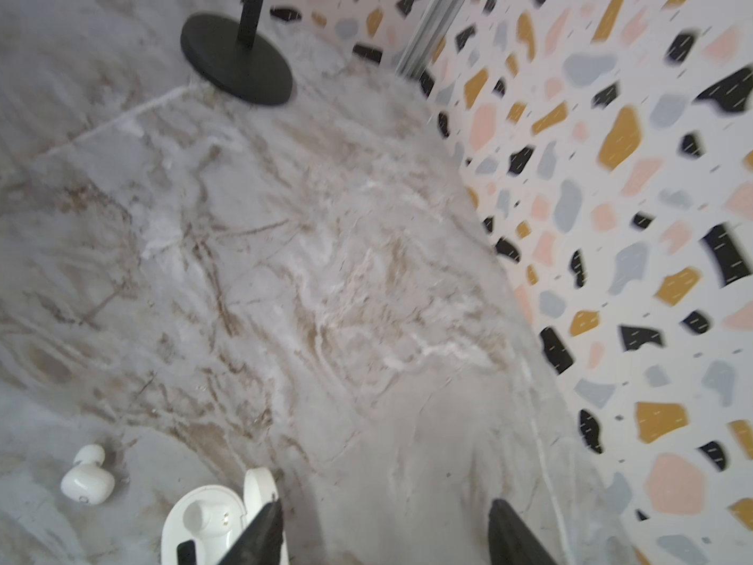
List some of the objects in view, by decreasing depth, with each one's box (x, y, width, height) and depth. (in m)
- black round stand: [181, 0, 112, 105]; 0.372 m
- white earbud: [61, 444, 54, 61]; 0.174 m

